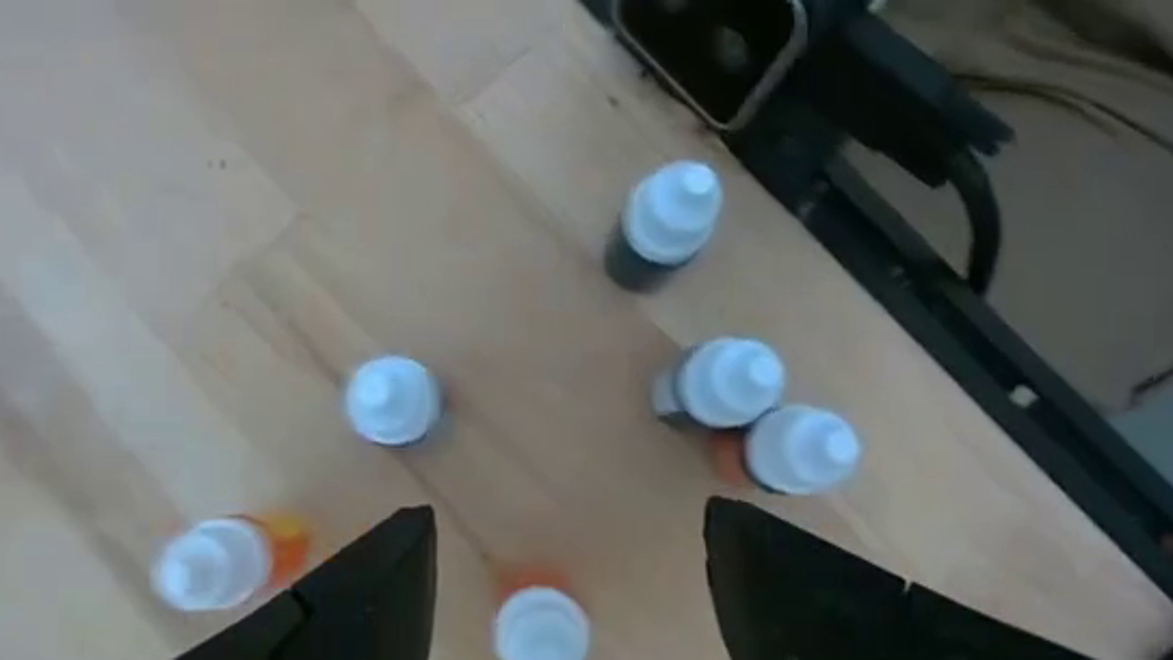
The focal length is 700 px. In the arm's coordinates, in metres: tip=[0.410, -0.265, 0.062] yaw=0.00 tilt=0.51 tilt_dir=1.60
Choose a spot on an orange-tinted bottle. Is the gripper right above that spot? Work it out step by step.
Orange-tinted bottle: at (544, 635)
Spot straight below the gripper: (548, 517)
Error right in the picture ≈ -0.003 m
Error up in the picture ≈ -0.021 m
Picture right, in the arm's axes = (cos(yaw), sin(yaw)) = (cos(0.00), sin(0.00)) = (1.000, 0.000)
Picture up, in the arm's axes = (-sin(yaw), cos(yaw)) = (0.000, 1.000)
Move = error right × picture right + error up × picture up = -0.003 × (1.000, 0.000) + (-0.021) × (0.000, 1.000) = (-0.003, -0.021) m
New position = tip + move = (0.410, -0.265) + (-0.003, -0.021) = (0.407, -0.286) m
Length of the move = √((-0.003)² + (-0.021)²) = 0.021 m
Lined up (within 0.02 m)? 0.021 ≥ 0.02, so no
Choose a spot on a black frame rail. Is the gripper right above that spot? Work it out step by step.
Black frame rail: at (929, 282)
Spot straight below the gripper: (548, 517)
Error right in the picture ≈ 0.094 m
Error up in the picture ≈ 0.057 m
Picture right, in the arm's axes = (cos(yaw), sin(yaw)) = (cos(0.00), sin(0.00)) = (1.000, 0.000)
Picture up, in the arm's axes = (-sin(yaw), cos(yaw)) = (0.000, 1.000)
Move = error right × picture right + error up × picture up = 0.094 × (1.000, 0.000) + 0.057 × (0.000, 1.000) = (0.094, 0.057) m
New position = tip + move = (0.410, -0.265) + (0.094, 0.057) = (0.504, -0.208) m
Length of the move = √(0.094² + 0.057²) = 0.110 m
Lined up (within 0.02 m)? 0.110 ≥ 0.02, so no
